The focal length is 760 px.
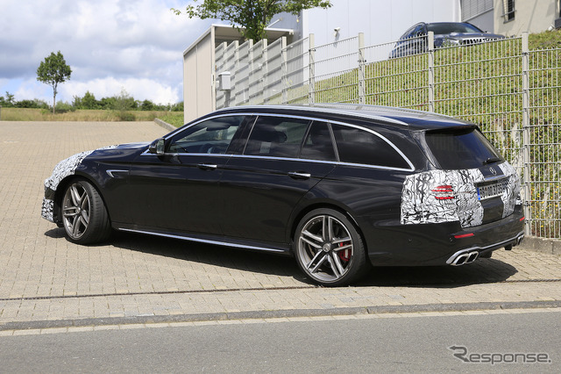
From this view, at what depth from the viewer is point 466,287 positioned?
712 cm

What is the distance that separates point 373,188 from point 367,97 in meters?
4.61

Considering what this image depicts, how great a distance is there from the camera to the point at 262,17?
70.5ft

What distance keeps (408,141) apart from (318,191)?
95 centimetres

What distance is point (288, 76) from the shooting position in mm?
14562

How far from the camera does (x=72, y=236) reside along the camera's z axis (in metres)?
9.02

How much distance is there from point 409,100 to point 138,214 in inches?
168

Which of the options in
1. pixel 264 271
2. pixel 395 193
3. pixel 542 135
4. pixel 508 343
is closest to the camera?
pixel 508 343

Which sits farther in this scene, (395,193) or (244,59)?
(244,59)

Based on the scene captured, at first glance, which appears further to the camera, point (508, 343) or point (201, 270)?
point (201, 270)

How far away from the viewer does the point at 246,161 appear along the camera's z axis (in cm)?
766

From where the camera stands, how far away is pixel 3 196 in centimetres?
1286

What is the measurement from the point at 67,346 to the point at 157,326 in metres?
0.77

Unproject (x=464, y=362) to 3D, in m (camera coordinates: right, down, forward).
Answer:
(1.17, 1.11, 4.82)

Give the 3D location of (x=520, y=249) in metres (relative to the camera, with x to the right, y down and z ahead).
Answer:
(2.91, 0.76, 9.18)

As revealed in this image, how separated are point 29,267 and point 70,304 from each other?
177cm

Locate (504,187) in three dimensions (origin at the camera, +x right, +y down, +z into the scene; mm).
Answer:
(2126, 4, 7191)

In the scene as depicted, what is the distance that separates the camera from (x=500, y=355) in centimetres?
497

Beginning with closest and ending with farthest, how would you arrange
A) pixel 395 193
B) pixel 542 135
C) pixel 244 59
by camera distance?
pixel 395 193 < pixel 542 135 < pixel 244 59

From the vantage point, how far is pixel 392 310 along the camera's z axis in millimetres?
6223

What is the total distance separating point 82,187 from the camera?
8.92m

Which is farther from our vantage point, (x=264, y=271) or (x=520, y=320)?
(x=264, y=271)

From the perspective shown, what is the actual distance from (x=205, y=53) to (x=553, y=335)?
21737 mm
